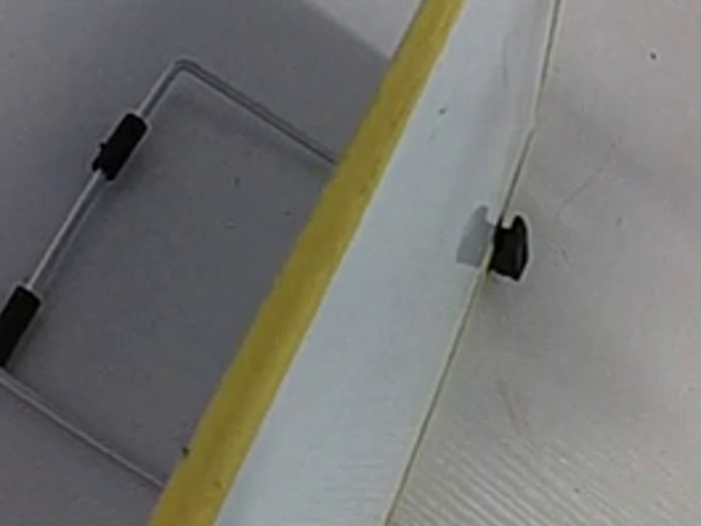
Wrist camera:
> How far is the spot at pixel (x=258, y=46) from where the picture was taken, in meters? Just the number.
0.394
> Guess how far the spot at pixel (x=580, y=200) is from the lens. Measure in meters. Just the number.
0.434
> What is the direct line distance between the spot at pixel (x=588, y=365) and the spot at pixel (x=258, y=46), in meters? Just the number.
0.205
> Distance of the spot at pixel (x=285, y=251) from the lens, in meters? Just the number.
0.357
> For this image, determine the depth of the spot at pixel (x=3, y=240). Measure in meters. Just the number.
0.312
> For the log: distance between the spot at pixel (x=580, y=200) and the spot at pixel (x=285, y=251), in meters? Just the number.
0.160
